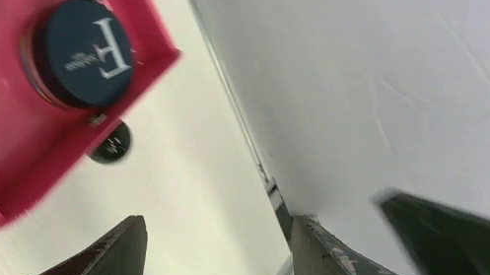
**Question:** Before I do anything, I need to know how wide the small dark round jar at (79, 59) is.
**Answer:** About 6.6 centimetres.

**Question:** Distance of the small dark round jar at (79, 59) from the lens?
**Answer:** Maybe 24.2 centimetres.

